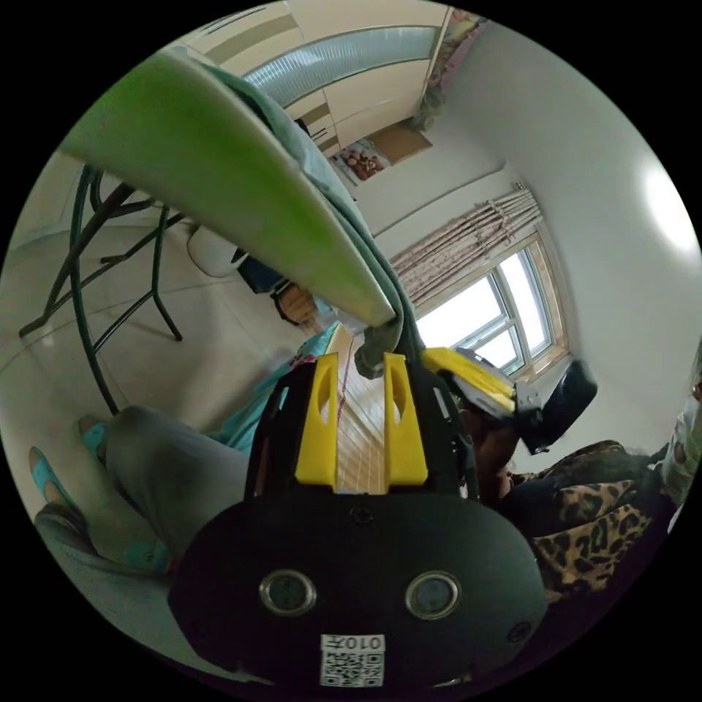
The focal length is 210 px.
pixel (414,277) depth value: 187 centimetres
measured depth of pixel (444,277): 189 centimetres
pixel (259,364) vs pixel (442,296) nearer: Pixel (259,364)
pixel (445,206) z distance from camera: 172 centimetres
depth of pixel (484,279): 228 centimetres
